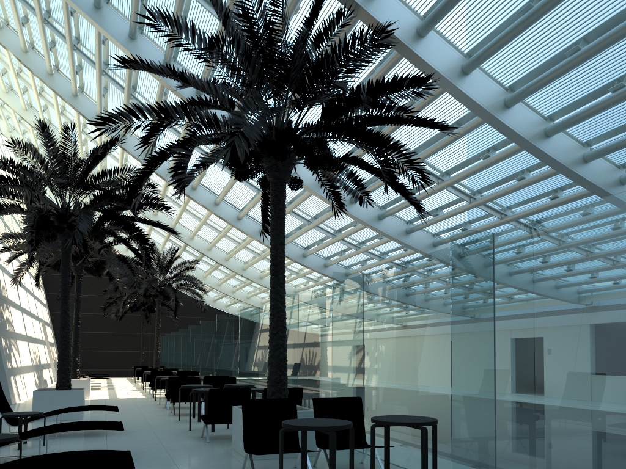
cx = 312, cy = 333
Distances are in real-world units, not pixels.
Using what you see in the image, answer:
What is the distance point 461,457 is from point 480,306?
4.79ft

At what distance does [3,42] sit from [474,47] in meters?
15.9

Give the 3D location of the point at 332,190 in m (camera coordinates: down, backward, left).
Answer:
(-2.67, -9.95, -0.37)

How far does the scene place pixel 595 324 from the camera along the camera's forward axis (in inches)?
164

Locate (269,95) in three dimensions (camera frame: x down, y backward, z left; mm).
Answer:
(-3310, -7405, 599)

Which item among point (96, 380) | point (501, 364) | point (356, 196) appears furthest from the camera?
point (96, 380)

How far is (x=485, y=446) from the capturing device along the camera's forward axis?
5.15 m

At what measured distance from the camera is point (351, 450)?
526cm

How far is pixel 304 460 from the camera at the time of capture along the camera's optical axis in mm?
5466

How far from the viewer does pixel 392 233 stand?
49.7ft

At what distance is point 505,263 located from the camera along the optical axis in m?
5.12

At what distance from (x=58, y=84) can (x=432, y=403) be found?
17.6m

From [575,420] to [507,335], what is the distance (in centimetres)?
105

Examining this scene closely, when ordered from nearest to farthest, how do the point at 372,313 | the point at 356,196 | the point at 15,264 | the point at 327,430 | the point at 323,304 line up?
the point at 327,430, the point at 372,313, the point at 323,304, the point at 356,196, the point at 15,264

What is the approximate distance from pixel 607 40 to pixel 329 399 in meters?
6.12

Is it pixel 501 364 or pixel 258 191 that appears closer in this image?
pixel 501 364

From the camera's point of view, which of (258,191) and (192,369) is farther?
(192,369)

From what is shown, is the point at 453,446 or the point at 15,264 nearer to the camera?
the point at 453,446

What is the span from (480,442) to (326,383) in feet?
14.0

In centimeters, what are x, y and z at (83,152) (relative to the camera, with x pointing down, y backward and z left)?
(-777, -2291, 987)

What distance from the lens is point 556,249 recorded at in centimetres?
455

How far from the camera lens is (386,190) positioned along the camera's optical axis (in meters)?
7.02

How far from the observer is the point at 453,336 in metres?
5.06
